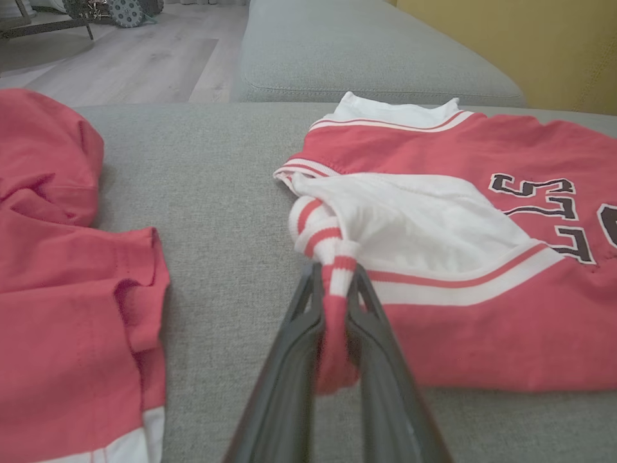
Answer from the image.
1. Estimate the camera's range to the point at (121, 186). Roughly is fine. Reply in plain English.
Along the camera's viewing axis, the point at (121, 186) is 23 centimetres out.
2. Distance from camera to the point at (551, 20) minus distance to the point at (402, 292): what is it? Roughly is fine. Reply in plain English.
Depth-wise, the point at (551, 20) exceeds the point at (402, 292) by 43 centimetres.
3. Tell me how far into the scene the point at (262, 139) sits, measured from the camera. Roughly is fine. Reply in plain English.
The camera depth at the point at (262, 139) is 29 centimetres.
4. Along the viewing direction, how far away is the point at (317, 231)? Roughly is fine. Reply in plain English.
The point at (317, 231) appears at a camera distance of 11 centimetres.
5. Which lies at a shorter distance from the camera: the point at (371, 64) or the point at (238, 164)? Reply in plain English.
Of the point at (371, 64) and the point at (238, 164), nearest the camera position is the point at (238, 164).
